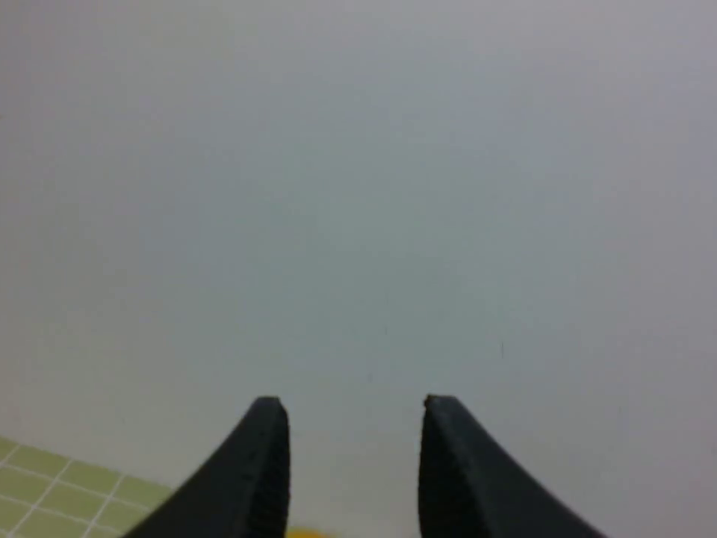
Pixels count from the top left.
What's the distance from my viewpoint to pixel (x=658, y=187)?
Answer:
Approximately 535 millimetres.
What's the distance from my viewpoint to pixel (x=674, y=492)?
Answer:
Approximately 626 millimetres.
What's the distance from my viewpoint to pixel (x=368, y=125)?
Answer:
Approximately 510 millimetres.
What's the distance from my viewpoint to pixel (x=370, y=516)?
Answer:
Approximately 612 millimetres.
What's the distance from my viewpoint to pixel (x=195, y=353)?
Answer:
Approximately 561 millimetres.
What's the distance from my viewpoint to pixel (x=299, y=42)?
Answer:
Approximately 493 millimetres.
